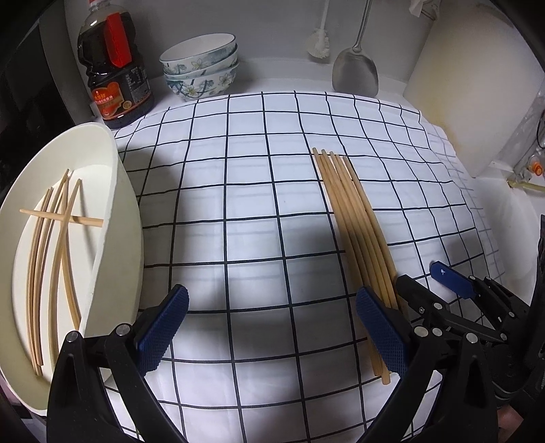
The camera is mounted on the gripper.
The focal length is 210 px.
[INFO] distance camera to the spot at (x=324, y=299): 15.3 centimetres.
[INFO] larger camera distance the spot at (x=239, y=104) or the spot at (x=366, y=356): The spot at (x=239, y=104).
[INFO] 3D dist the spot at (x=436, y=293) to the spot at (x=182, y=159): 30.7 centimetres.
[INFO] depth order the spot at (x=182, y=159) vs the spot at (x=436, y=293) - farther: The spot at (x=182, y=159).
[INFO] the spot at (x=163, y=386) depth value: 10.9 centimetres.
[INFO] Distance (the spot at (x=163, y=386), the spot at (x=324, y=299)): 14.7 centimetres.
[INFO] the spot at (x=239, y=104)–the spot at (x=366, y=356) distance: 31.2 centimetres.
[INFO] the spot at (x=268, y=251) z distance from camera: 17.0 centimetres.
